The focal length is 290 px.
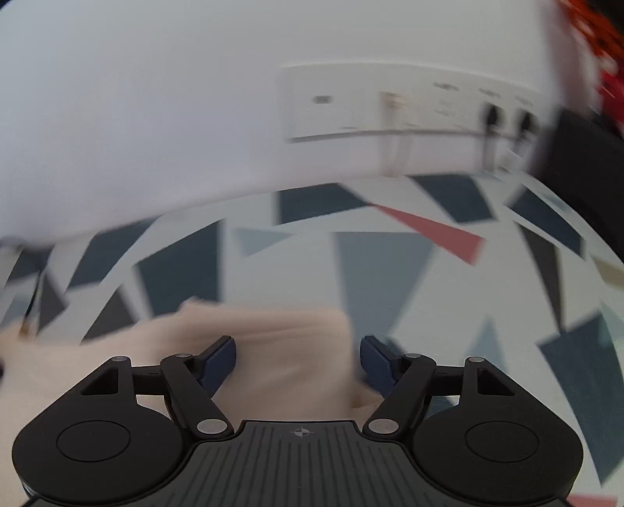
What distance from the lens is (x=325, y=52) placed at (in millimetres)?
252

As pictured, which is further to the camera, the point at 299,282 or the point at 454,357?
the point at 299,282

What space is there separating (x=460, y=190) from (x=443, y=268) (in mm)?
157

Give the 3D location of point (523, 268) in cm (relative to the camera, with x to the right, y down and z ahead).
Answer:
(21.8, -0.3, 22.0)

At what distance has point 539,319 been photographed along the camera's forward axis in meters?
0.18

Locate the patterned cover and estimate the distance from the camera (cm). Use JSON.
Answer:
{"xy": [390, 273], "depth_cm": 23.6}

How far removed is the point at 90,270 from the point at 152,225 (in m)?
0.10

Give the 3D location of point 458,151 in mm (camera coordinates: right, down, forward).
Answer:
(234, -175, 352)

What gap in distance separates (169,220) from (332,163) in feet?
0.71

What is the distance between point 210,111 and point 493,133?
40.0 cm

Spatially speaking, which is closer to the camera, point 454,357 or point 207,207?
point 454,357

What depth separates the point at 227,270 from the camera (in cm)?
26.0

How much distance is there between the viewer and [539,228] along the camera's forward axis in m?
0.26

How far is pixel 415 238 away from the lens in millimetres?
265

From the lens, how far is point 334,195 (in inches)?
13.18

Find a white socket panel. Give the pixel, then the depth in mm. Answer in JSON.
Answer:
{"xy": [390, 101], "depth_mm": 296}

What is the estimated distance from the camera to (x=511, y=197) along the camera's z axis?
31.0cm

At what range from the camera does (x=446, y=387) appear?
7.6 centimetres

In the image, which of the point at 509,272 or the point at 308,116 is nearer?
the point at 509,272
